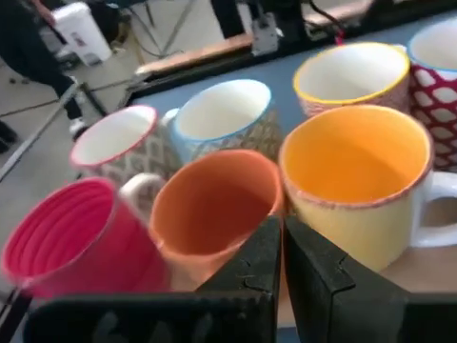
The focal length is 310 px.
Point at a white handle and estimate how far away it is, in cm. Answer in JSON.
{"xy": [452, 185], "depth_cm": 16.7}
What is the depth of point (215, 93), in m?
0.270
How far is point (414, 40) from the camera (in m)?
0.241
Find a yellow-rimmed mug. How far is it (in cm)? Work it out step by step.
Pixel: (355, 74)
Edges: (293, 81), (407, 76)
Apparent size = √((407 - 293)² + (81 - 76)²) = 114 px
Real size ≈ 8.2 cm
Distance from the camera = focal length × real size / apparent size = 310 × 8.2 / 114 = 22.3 cm
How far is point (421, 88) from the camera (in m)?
0.224
